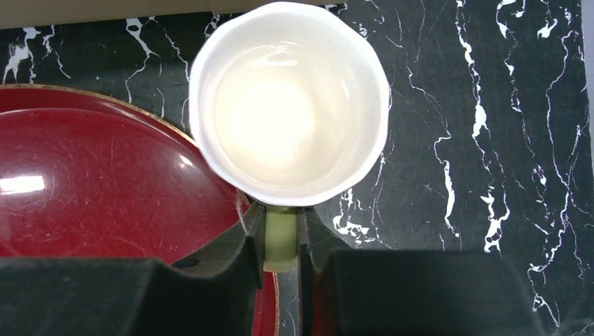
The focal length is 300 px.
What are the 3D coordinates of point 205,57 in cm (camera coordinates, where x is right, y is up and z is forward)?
(-3.7, 4.5, 12.0)

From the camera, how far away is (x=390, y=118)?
9.76 inches

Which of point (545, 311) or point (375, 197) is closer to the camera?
point (375, 197)

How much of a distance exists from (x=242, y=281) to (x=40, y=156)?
0.215 m

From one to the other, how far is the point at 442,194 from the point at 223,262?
23.2 cm

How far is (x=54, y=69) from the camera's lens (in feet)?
0.687

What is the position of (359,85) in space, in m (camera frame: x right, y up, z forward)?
(0.027, 0.037, 0.132)

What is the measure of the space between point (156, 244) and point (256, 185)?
0.136m

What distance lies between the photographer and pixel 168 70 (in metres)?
0.221

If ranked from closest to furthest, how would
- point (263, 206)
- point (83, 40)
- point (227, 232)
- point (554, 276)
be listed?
point (227, 232), point (263, 206), point (83, 40), point (554, 276)

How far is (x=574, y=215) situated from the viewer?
0.915 feet

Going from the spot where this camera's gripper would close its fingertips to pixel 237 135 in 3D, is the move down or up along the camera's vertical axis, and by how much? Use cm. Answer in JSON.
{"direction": "up", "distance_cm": 3.4}

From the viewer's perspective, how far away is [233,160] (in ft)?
0.442

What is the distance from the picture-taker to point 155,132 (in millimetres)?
215

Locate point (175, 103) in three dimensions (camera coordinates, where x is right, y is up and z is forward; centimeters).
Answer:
(-9.0, 4.9, 22.2)

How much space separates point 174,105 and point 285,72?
0.120m

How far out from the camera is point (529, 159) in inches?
10.59

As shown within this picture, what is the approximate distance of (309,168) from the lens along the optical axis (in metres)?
0.139

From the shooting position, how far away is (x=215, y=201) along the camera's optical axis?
0.227 meters

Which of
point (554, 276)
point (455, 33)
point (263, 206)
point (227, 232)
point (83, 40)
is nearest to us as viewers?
point (227, 232)

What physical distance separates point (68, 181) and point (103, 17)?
11.6 centimetres

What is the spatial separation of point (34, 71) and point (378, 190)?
26.6 centimetres

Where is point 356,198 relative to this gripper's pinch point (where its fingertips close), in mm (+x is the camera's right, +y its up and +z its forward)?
(55, -5, 98)

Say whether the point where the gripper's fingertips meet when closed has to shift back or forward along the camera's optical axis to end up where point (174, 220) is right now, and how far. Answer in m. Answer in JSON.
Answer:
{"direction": "forward", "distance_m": 0.074}

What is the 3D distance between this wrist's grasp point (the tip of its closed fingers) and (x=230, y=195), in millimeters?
89

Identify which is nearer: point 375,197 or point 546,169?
point 375,197

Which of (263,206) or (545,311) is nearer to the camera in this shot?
(263,206)
